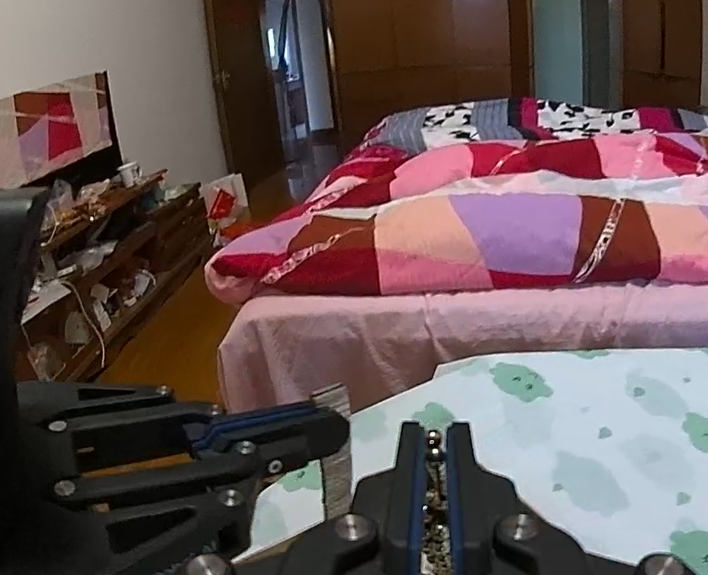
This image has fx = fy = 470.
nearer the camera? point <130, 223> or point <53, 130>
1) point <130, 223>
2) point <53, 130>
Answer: 2
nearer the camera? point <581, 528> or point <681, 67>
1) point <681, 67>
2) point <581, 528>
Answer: 2
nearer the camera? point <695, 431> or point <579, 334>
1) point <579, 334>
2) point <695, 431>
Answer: 2
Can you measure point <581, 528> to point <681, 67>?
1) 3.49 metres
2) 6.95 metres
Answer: 1
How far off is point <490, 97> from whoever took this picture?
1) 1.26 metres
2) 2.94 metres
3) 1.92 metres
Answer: 2
